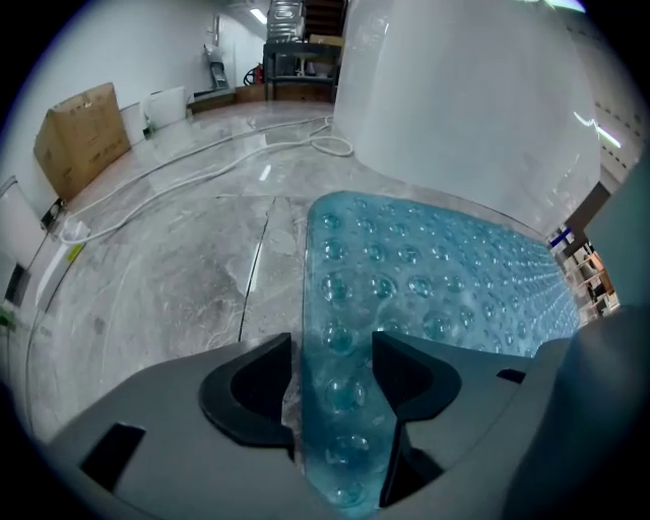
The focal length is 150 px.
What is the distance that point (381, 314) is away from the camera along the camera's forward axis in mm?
121

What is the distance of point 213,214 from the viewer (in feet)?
0.541

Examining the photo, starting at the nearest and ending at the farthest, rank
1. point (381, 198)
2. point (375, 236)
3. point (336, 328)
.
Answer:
1. point (336, 328)
2. point (375, 236)
3. point (381, 198)

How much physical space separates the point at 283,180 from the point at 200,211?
130mm

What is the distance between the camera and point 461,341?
10.6 centimetres

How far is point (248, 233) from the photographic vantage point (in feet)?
0.509

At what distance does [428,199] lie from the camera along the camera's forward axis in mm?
253

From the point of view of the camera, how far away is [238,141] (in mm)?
328

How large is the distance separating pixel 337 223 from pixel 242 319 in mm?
136

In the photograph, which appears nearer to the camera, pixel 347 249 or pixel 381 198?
pixel 347 249

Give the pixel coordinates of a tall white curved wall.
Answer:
[467, 91]

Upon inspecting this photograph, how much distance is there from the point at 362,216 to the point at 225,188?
0.677 feet

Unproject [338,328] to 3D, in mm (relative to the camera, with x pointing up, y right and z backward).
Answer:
(-55, 7, -112)

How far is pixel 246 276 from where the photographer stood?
128mm

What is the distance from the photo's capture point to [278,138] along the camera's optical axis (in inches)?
13.78

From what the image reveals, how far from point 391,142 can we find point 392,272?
24.5 centimetres

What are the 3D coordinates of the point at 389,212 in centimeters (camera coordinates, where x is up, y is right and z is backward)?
(6.2, 8.3, -19.8)

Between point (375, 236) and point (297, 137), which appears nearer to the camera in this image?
point (375, 236)
